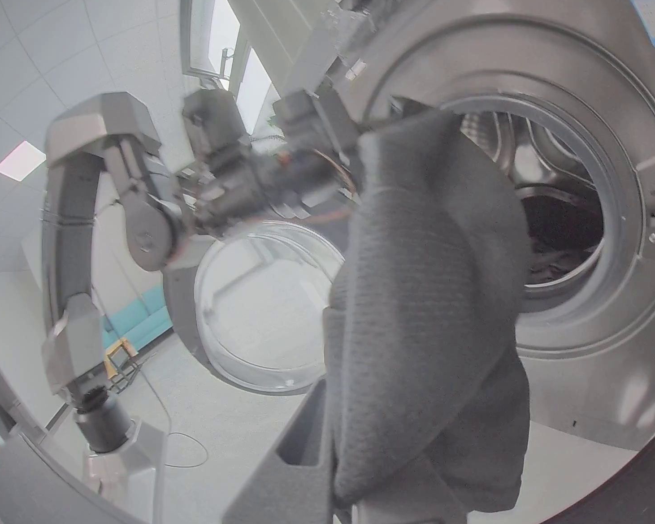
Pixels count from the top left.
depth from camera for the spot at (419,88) 21.5 cm
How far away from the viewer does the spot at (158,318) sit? 294.6 cm
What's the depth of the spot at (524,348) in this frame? 28.4 cm
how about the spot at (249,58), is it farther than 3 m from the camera No
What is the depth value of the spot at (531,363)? 27.6 cm
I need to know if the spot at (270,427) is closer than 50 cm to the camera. No
